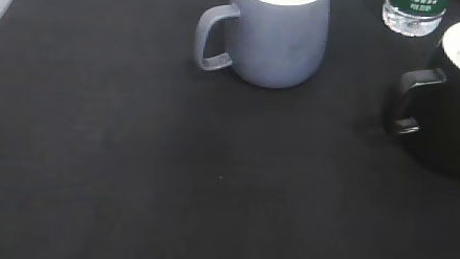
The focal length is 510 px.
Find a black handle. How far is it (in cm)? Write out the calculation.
Pixel: (414, 82)
Edge pixels: (392, 133), (428, 69)
Apparent size = √((428 - 392)² + (133 - 69)²) = 73 px
Physical size ≈ 5.5 cm
Depth = focal length · physical size / apparent size = 510 · 5.5 / 73 = 38.4 cm
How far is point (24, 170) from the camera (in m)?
0.372
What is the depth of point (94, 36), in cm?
48.8
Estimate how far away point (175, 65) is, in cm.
46.5
